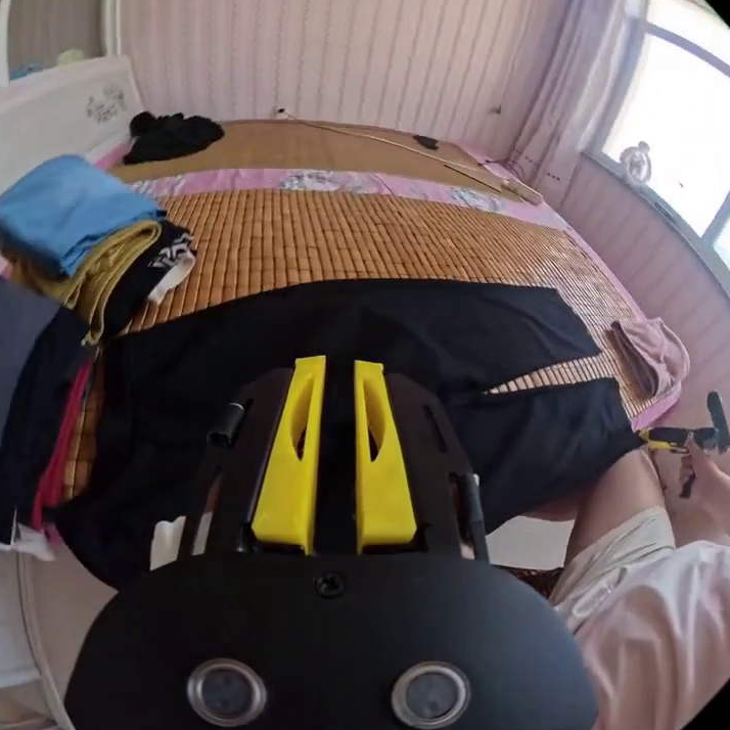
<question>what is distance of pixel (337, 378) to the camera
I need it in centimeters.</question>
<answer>Estimated at 43.7 cm.</answer>
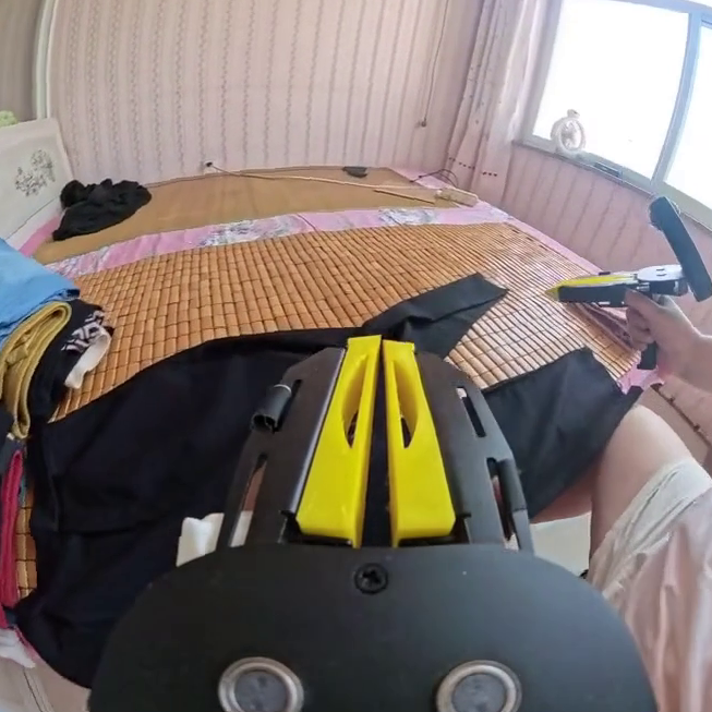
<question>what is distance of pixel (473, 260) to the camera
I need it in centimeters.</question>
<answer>Estimated at 98.2 cm.</answer>
